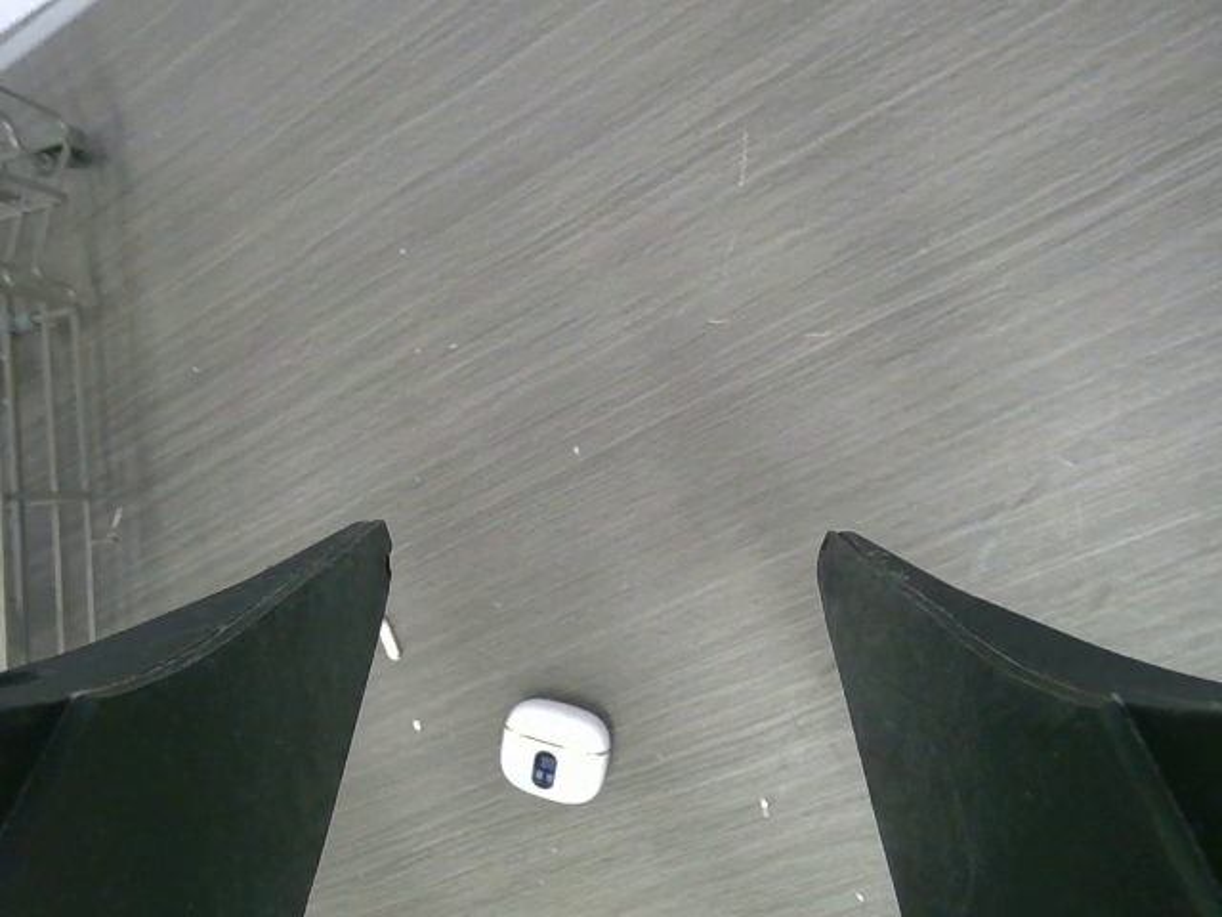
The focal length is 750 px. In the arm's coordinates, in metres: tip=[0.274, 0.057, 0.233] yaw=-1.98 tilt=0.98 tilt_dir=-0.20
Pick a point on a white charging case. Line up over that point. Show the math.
White charging case: at (554, 744)
Where the gripper would land: (744, 528)
Gap right in the image ≈ -0.087 m
Gap up in the image ≈ -0.103 m
Image right, in the arm's axes = (cos(yaw), sin(yaw)) = (cos(-1.98), sin(-1.98)) = (-0.398, -0.917)
Image up, in the arm's axes = (-sin(yaw), cos(yaw)) = (0.917, -0.398)
Move = gap right × image right + gap up × image up = -0.087 × (-0.398, -0.917) + (-0.103) × (0.917, -0.398) = (-0.060, 0.121) m
Goal = tip + move = (0.274, 0.057) + (-0.060, 0.121) = (0.214, 0.178) m
Distance to move = √((-0.060)² + 0.121²) = 0.135 m
Lined up before the move (within 0.02 m)? 0.135 ≥ 0.02, so no
